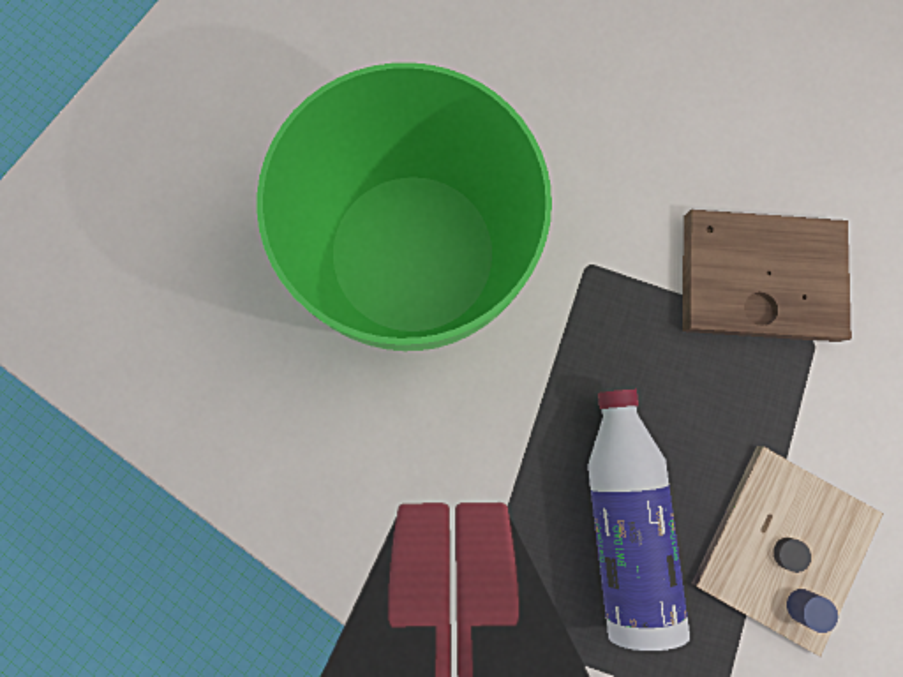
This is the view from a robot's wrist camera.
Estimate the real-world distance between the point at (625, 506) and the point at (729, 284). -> 8.2 inches
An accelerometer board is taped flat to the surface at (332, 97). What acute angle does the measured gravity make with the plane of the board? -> 2°
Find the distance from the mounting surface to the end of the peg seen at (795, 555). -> 0.4 inches
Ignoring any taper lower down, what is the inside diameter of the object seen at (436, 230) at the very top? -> 7.2 inches
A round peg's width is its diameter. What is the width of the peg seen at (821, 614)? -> 1.0 inches
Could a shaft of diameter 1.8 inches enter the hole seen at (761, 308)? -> no
